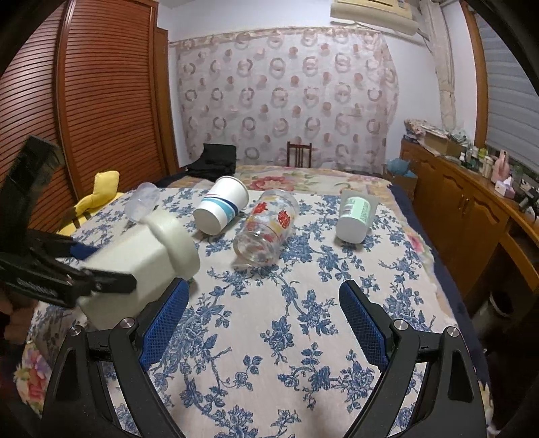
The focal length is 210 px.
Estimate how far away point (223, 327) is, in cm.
18.4
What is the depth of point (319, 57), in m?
1.441
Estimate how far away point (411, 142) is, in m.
1.507
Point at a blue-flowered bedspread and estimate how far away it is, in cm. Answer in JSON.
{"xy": [262, 356], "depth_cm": 15.8}
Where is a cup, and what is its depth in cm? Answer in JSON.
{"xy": [227, 198], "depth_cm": 31.5}
